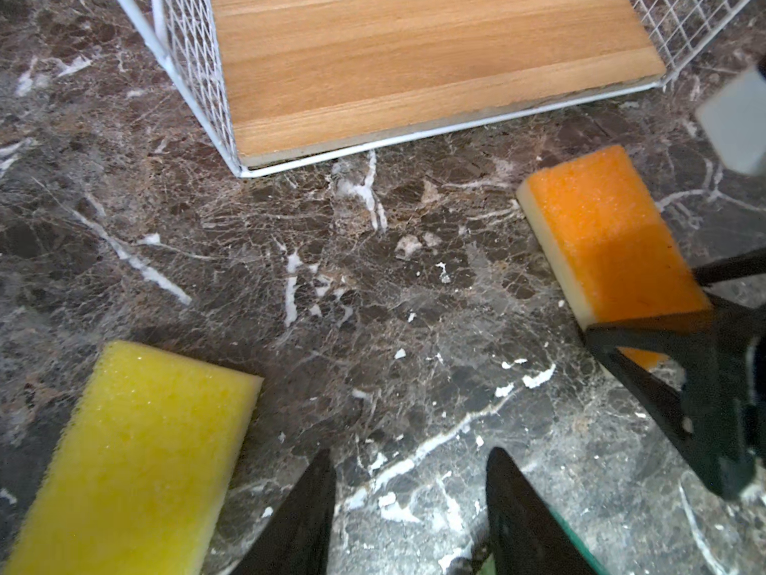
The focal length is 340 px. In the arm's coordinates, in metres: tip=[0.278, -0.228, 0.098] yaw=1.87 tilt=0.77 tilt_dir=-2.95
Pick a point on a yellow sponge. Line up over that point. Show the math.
Yellow sponge: at (123, 514)
Where the gripper would land: (386, 429)
Offset right in the picture ≈ -0.111 m
Offset up in the picture ≈ -0.027 m
Picture right, in the arm's axes = (cos(yaw), sin(yaw)) = (cos(1.87), sin(1.87)) = (-0.295, 0.956)
Picture up, in the arm's axes = (-sin(yaw), cos(yaw)) = (-0.956, -0.295)
Move = offset right · picture right + offset up · picture up = -0.111 · (-0.295, 0.956) + (-0.027) · (-0.956, -0.295) = (0.059, -0.098) m
Goal = tip + move = (0.278, -0.228) + (0.059, -0.098) = (0.337, -0.326) m
Length of the move = √(0.059² + (-0.098)²) = 0.114 m
Already lined up (within 0.02 m)? 0.114 ≥ 0.02, so no
